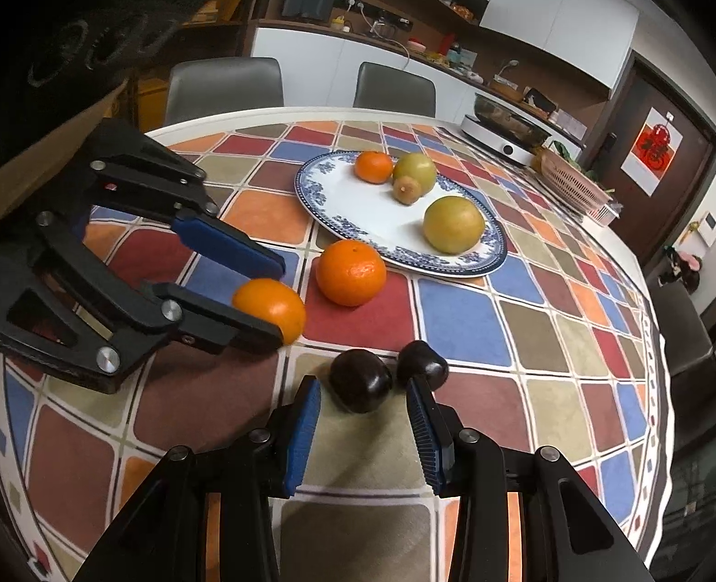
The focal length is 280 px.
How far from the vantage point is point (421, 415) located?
0.09 meters

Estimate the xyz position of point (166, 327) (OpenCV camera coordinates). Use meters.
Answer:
(-0.060, 0.010, 0.072)

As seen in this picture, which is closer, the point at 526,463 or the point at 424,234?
the point at 526,463

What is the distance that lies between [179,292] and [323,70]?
120.7 centimetres

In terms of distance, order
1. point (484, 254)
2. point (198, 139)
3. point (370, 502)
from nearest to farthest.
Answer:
1. point (370, 502)
2. point (484, 254)
3. point (198, 139)

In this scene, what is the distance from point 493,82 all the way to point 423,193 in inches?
81.67

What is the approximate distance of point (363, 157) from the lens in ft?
0.90

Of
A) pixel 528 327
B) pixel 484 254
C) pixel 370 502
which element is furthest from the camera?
pixel 484 254

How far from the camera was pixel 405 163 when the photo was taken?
0.27 meters

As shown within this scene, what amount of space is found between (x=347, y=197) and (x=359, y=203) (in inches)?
0.50

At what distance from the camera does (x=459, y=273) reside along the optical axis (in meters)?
0.20

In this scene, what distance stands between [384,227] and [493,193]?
27.4 centimetres

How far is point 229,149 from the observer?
290mm

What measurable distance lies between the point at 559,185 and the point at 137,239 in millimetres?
812

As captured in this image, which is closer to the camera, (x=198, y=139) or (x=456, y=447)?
(x=456, y=447)

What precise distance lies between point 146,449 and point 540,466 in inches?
6.03

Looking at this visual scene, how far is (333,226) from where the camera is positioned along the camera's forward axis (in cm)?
19.9

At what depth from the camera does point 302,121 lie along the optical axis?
0.41 meters

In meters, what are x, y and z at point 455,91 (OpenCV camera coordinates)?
(0.633, -1.340, 1.442)

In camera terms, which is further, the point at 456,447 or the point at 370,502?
the point at 370,502

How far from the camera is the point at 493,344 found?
0.18 metres

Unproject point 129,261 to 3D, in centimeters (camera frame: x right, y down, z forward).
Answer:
(-16.1, -2.4, 15.0)

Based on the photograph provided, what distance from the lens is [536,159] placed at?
660 millimetres
